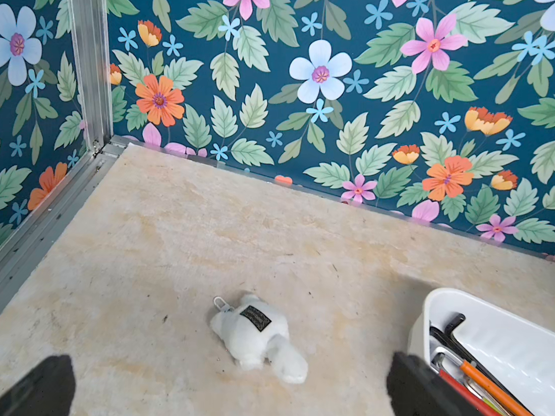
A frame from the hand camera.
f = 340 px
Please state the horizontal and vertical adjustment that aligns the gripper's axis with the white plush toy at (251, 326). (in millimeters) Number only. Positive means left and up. [-11, -190]
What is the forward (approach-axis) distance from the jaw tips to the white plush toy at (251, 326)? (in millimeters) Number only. 179
